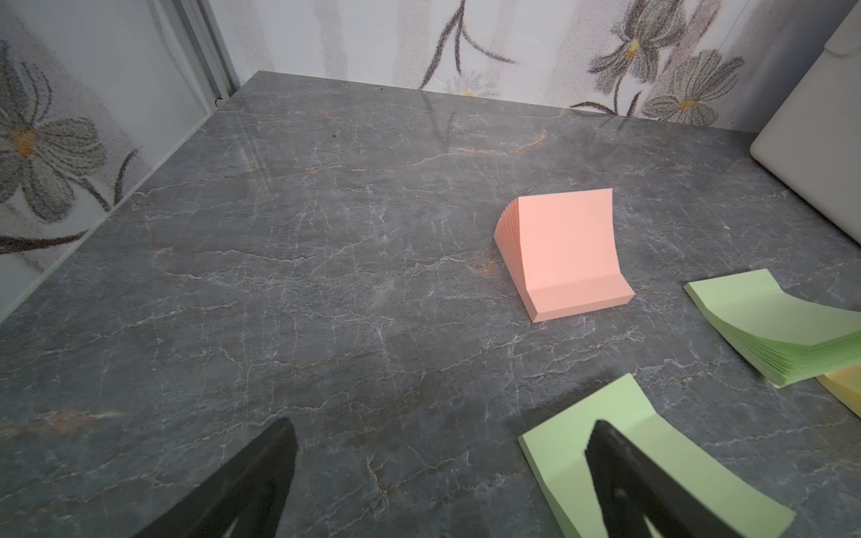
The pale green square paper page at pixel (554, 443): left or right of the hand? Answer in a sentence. From the hand's current position, the pale green square paper page at pixel (554, 443) is to the right.
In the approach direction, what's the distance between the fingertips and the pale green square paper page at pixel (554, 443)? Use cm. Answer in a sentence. Projected onto the approach axis, the distance from the fingertips to the pale green square paper page at pixel (554, 443) comes to 3.2 centimeters.
